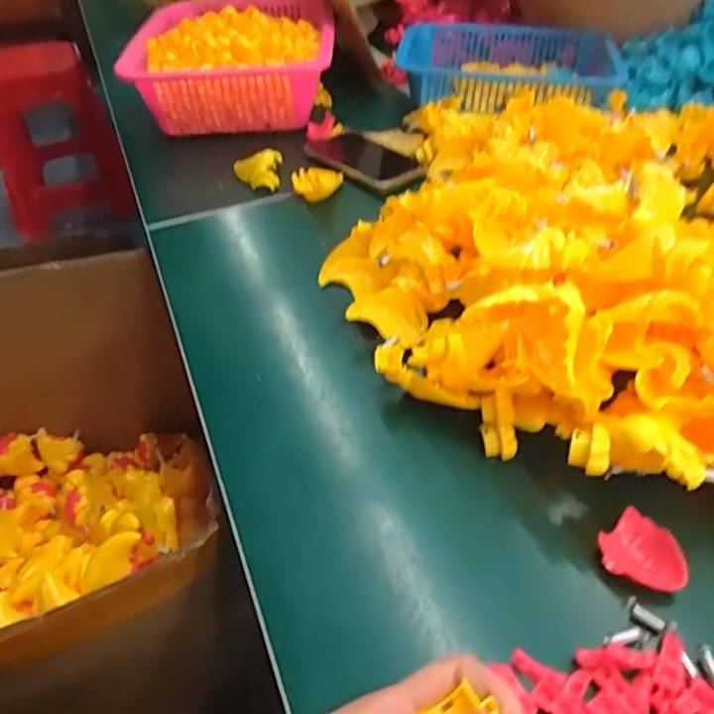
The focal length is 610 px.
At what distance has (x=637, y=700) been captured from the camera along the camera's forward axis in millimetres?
286

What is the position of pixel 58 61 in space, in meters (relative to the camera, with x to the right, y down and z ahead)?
(-0.789, -0.779, 1.617)

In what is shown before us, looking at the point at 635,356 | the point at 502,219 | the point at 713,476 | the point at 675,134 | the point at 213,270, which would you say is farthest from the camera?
the point at 675,134

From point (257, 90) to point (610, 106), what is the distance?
0.423m

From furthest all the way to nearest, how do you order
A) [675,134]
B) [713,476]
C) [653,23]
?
[653,23] → [675,134] → [713,476]

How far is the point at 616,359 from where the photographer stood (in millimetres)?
383

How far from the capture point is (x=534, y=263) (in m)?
0.408

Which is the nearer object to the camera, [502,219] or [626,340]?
[626,340]

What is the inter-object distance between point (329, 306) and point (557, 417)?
0.735 ft

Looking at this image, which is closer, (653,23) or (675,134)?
(675,134)

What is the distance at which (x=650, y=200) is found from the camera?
1.376 ft

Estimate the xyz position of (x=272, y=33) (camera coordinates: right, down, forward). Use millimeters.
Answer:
(-108, -414, 783)

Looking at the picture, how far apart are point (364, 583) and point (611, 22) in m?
0.793

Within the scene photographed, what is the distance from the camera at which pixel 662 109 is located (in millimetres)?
734

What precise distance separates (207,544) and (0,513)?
0.492m

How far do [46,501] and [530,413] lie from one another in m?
0.662

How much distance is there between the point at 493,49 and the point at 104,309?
693 millimetres

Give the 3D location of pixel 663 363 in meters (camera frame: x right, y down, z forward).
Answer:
(0.179, 0.004, 0.357)

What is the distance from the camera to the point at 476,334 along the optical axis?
39.9 centimetres

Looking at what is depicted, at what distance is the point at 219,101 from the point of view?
0.737 meters

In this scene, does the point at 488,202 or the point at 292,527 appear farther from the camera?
the point at 292,527

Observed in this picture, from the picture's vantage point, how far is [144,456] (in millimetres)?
830

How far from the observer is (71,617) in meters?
0.386
